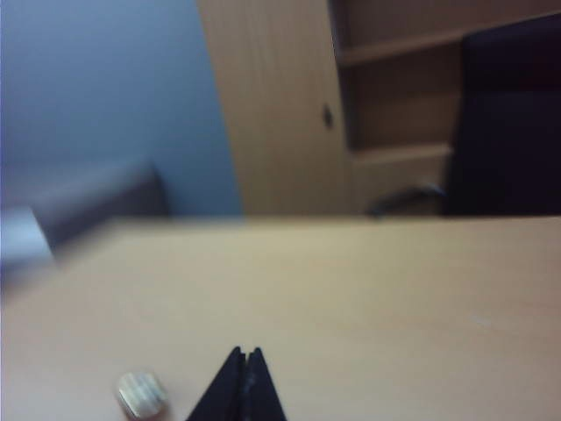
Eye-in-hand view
> Measure the spot at (517, 364) to the spot at (479, 374), straight line.
A: 9 centimeters
B: 5 centimeters
B
> what is distance of the spot at (261, 403) to the camera
A: 8 centimeters
B: 31 centimeters
C: 12 centimeters
D: 20 centimeters
A
> i need the depth for the spot at (479, 374)
A: 52 centimeters
B: 82 centimeters
A
> If I'm looking through this camera, how far away is the spot at (240, 99)?
A: 353 centimeters
B: 172 centimeters
C: 84 centimeters
B
> In terms of depth, which comes first from the camera: the spot at (16, 13) or the spot at (517, 364)?
A: the spot at (16, 13)
B: the spot at (517, 364)
B
> whats closer to the camera the spot at (43, 145) or the spot at (369, 381)
A: the spot at (369, 381)
B: the spot at (43, 145)
A
> For the log: distance between the spot at (240, 99) and the spot at (43, 145)?
A: 152 centimeters
B: 328 centimeters
A
